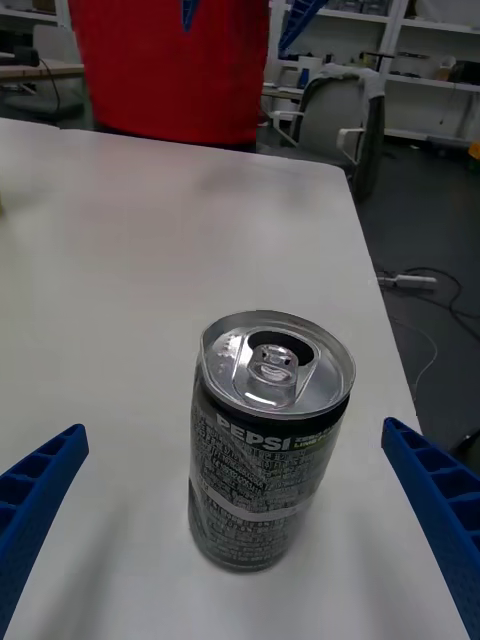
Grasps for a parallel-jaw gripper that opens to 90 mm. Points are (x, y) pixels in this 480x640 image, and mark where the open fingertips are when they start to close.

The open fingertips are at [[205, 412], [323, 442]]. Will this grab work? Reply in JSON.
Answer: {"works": false, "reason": "too_narrow"}

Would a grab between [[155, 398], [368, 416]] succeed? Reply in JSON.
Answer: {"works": true}

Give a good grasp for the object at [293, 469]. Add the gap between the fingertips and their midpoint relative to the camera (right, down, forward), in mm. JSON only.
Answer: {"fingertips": [[167, 394], [363, 439]], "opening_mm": 75, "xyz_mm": [9, 35, 147]}

